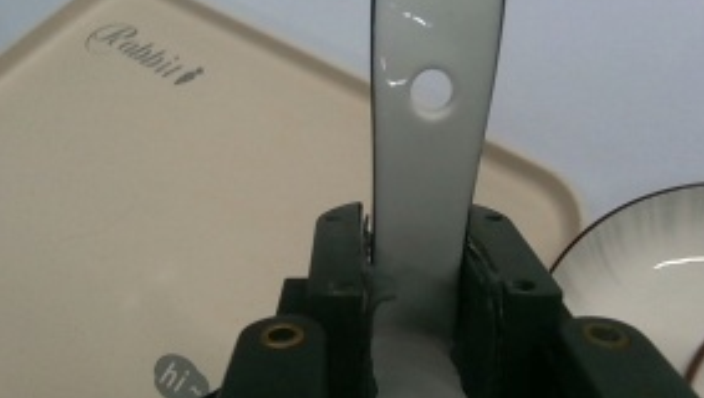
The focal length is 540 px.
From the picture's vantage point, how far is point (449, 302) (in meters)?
0.090

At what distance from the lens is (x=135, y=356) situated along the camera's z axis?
9.99 inches

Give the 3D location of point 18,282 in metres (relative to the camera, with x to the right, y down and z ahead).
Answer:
(-0.176, 0.044, 0.286)

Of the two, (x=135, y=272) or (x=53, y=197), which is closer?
(x=135, y=272)

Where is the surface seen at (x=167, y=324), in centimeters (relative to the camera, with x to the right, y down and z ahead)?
(-8.8, 6.1, 26.0)

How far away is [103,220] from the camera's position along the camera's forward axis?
0.298 meters

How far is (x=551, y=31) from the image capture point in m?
0.322

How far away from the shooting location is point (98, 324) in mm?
266

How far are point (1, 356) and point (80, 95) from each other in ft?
0.556

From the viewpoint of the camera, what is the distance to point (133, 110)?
33.9 centimetres

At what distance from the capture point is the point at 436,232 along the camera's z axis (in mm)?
86

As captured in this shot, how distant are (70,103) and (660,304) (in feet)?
1.157

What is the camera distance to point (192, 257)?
0.277 m

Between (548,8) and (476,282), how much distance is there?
30.0cm

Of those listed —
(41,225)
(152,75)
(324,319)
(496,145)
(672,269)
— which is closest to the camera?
(324,319)

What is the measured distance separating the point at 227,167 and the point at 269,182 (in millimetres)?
28

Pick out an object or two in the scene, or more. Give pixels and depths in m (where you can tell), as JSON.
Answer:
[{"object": "white ceramic spoon", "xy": [434, 83]}, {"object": "beige tray", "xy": [88, 205], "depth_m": 0.305}]
